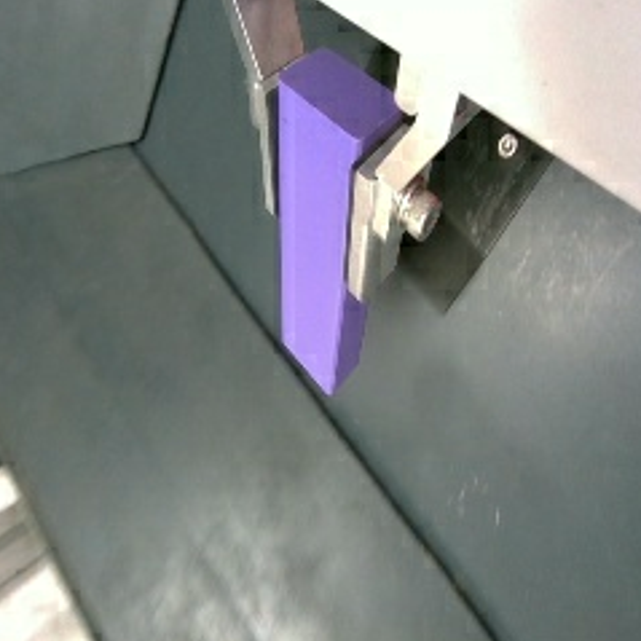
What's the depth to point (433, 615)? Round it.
About 30 centimeters
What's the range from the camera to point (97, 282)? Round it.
About 36 centimeters
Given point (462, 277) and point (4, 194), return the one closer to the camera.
Point (462, 277)
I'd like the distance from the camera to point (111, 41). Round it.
About 35 centimeters
